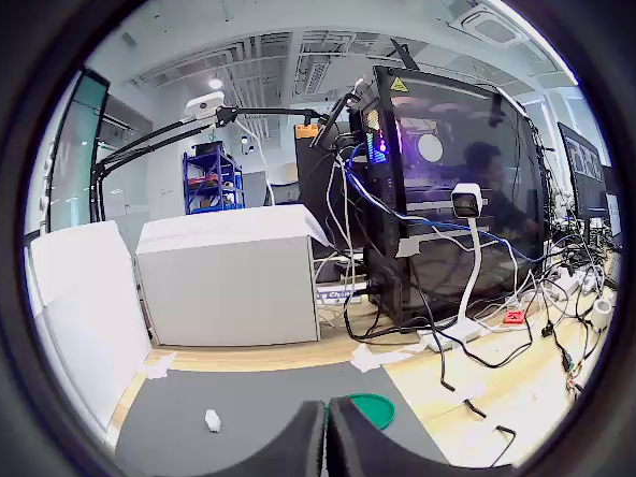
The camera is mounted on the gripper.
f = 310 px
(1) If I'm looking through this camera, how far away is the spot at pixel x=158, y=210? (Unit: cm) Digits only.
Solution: 416.3
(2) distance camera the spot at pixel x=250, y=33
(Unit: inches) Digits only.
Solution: 79.8
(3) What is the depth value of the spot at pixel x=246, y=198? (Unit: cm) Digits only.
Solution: 494.8
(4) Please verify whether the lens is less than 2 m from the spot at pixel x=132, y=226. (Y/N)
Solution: N.
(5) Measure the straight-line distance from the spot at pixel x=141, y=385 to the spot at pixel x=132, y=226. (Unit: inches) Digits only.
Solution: 156.1
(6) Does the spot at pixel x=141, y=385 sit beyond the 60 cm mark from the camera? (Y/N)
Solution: N.
